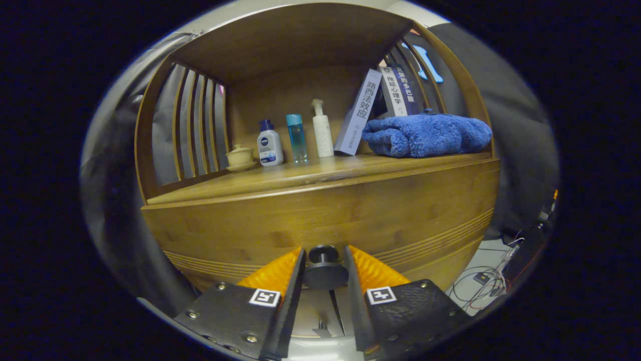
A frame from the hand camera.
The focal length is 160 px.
Looking from the camera, how much further away is the spot at (286, 137) than the spot at (374, 251)?
~31.7 cm.

Who's closer to the camera, the spot at (384, 140) or the spot at (347, 207)?
The spot at (347, 207).

Which of the spot at (337, 85) and the spot at (426, 238) is at the front, depth-wise?
The spot at (426, 238).

